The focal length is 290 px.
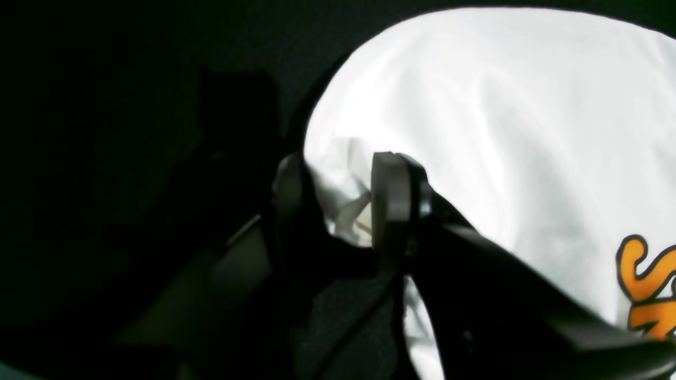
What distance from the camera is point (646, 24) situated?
0.16m

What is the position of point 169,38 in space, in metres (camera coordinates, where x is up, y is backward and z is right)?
(0.080, -0.148, -0.091)

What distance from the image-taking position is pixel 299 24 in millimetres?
151

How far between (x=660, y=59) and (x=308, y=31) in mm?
191

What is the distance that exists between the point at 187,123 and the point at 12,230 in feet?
0.34

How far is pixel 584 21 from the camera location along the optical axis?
150 millimetres

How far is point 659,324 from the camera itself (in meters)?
0.15

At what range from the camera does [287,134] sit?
149 mm

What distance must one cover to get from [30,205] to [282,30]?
0.16 meters

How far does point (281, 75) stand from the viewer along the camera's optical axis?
15.0 centimetres

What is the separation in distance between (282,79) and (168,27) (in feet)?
0.21

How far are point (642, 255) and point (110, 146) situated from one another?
0.943 ft

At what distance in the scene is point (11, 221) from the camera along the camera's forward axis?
0.464 feet

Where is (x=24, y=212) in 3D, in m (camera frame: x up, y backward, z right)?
(-0.010, -0.142, -0.162)

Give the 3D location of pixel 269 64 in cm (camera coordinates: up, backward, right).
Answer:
(6.7, -15.0, -3.9)

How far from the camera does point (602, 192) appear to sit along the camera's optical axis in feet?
0.49

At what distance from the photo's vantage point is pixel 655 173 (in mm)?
152

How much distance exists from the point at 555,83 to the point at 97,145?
238 mm
